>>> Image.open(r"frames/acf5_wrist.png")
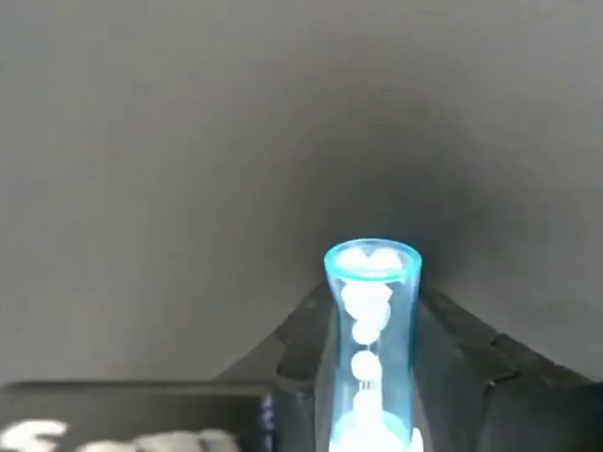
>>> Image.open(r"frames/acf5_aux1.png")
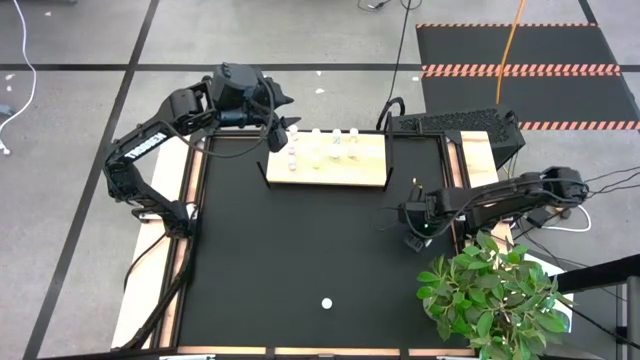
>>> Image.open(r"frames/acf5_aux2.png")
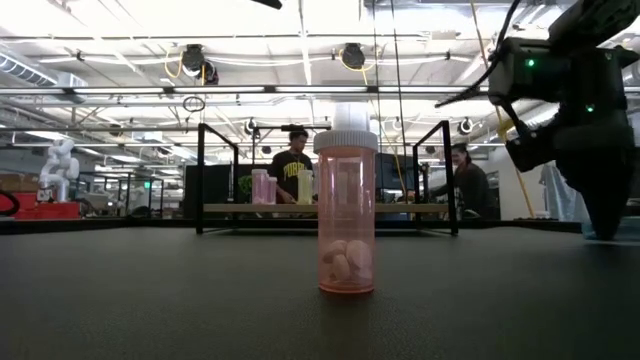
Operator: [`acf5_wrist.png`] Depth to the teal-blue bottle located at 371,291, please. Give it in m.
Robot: About 0.090 m.
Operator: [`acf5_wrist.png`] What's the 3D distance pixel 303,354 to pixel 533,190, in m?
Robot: About 0.070 m.
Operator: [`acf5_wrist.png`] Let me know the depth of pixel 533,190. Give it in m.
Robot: About 0.095 m.
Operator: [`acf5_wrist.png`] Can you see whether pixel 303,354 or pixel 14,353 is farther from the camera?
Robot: Pixel 14,353.
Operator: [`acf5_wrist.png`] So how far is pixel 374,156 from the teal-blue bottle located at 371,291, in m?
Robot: About 0.034 m.
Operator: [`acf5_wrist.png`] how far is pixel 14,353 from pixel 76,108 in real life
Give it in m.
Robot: About 0.093 m.
